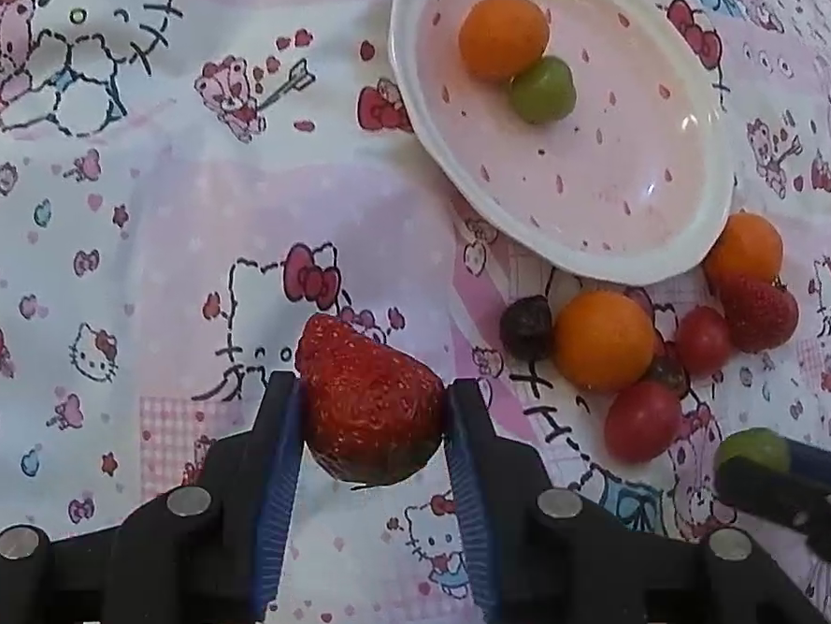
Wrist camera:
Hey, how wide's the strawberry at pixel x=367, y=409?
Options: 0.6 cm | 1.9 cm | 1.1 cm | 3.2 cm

3.2 cm

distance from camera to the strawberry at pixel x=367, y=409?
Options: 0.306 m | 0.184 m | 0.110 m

0.110 m

